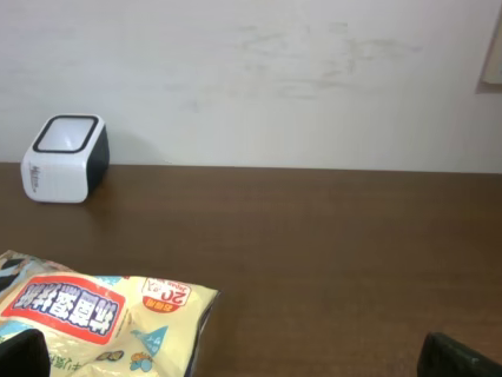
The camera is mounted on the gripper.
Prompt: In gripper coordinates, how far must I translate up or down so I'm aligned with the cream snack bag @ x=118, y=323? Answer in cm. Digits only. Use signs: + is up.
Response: -12.6

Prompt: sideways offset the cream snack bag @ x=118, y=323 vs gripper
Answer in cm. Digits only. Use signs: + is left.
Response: +8.6

